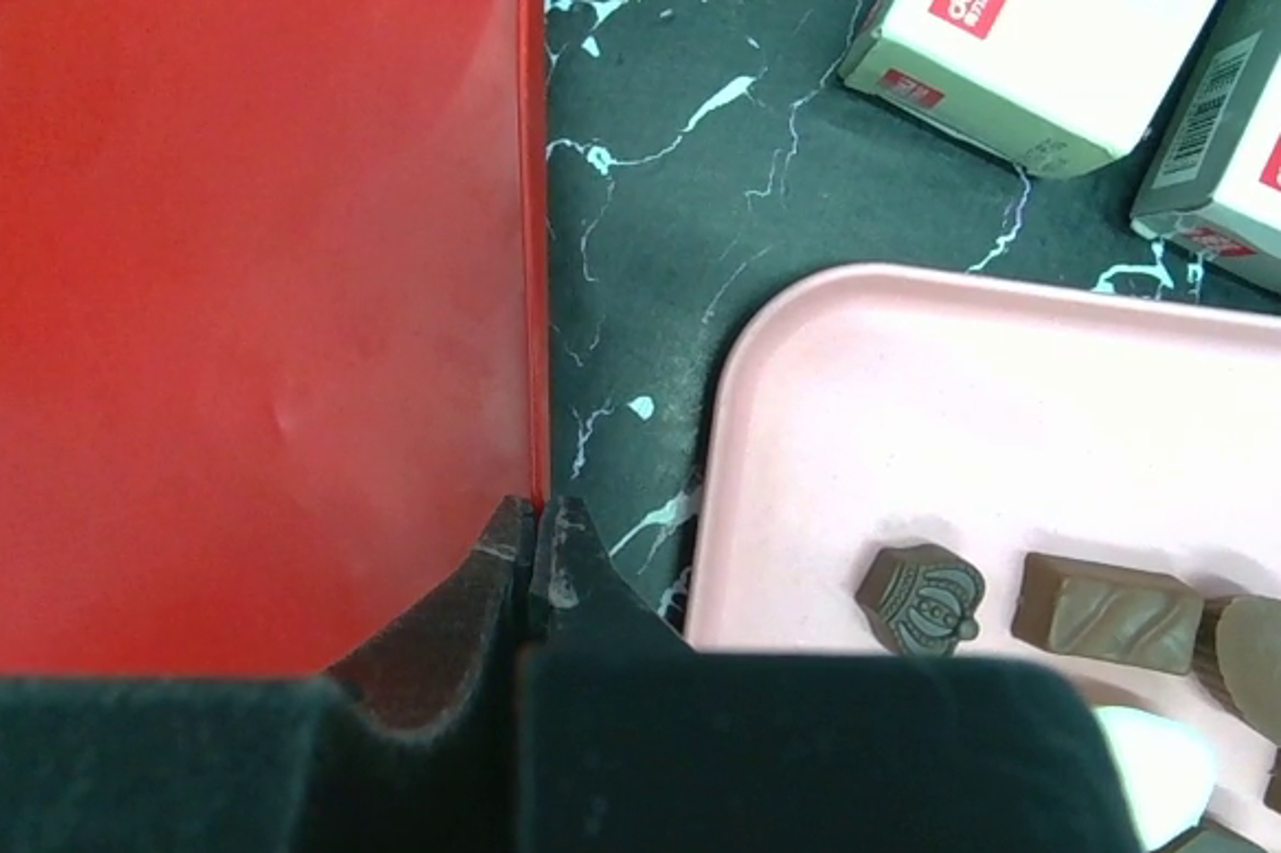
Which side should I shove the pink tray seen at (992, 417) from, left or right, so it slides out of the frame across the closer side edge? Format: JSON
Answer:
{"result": "left"}
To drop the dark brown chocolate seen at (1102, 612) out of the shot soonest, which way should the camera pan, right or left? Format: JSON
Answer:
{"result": "left"}
